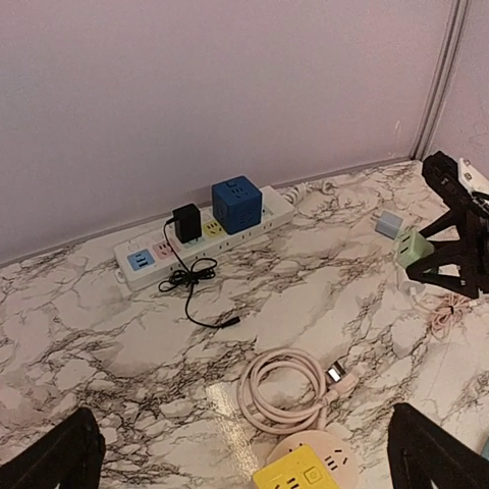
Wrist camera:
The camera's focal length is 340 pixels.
Turned a quarter turn clockwise, would the blue cube near (235, 198) sit above the long white power strip in the picture?
Options: no | yes
no
Which piece, left or right, would the long white power strip land in if the picture were sliced top to bottom at a point between the blue cube near (235, 198) and the long white power strip?
Options: right | left
left
